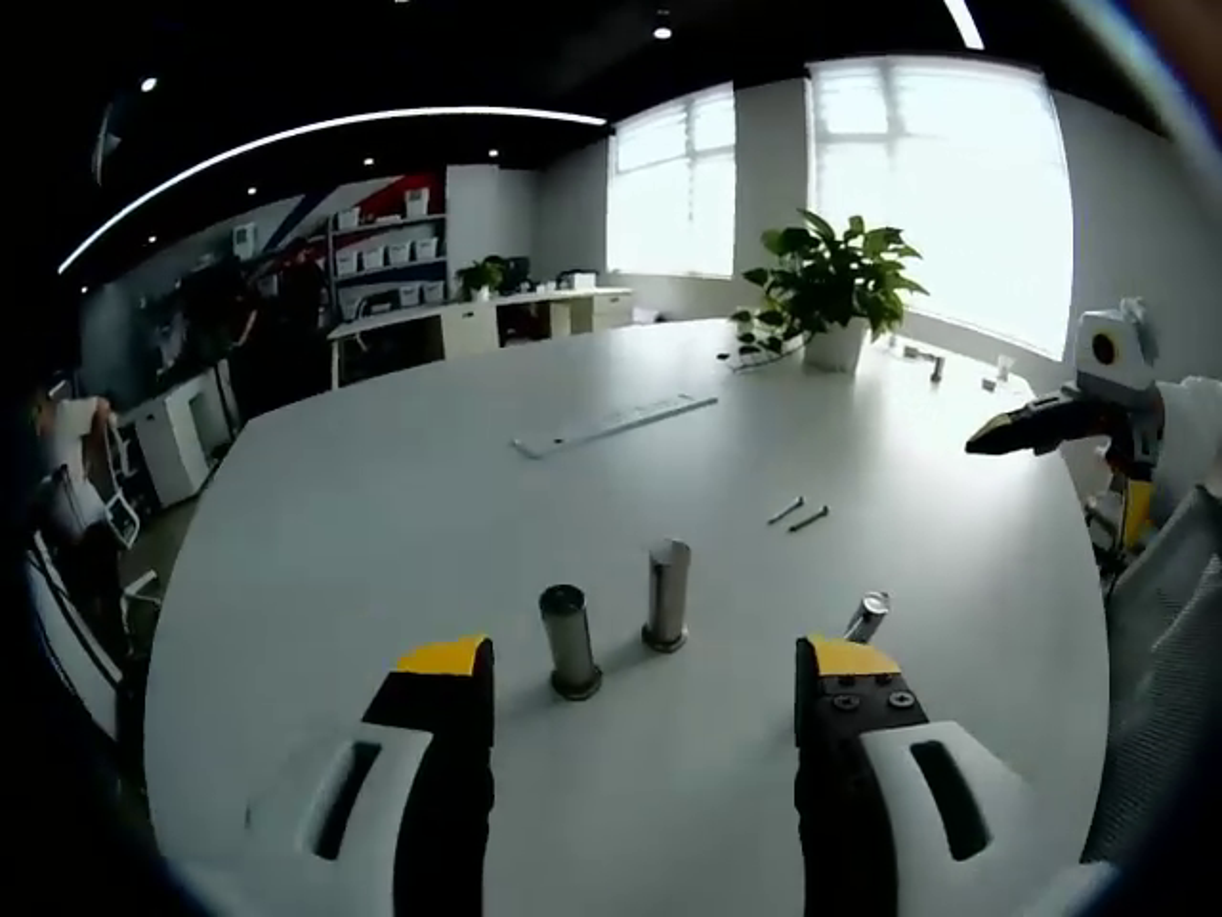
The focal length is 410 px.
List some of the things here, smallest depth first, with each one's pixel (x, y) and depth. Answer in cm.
metal cylinder: [873, 608], 14.7 cm
metal cylinder: [575, 677], 17.2 cm
metal cylinder: [665, 629], 19.8 cm
white plastic strip: [634, 417], 50.7 cm
green potted plant: [825, 287], 69.6 cm
white cabinet: [468, 329], 250.6 cm
green potted plant: [478, 279], 278.6 cm
white cabinet: [610, 312], 318.1 cm
white storage bin: [346, 262], 335.9 cm
white storage bin: [373, 258], 353.1 cm
white storage bin: [417, 201], 354.3 cm
white storage bin: [411, 293], 403.0 cm
white storage bin: [434, 293], 420.6 cm

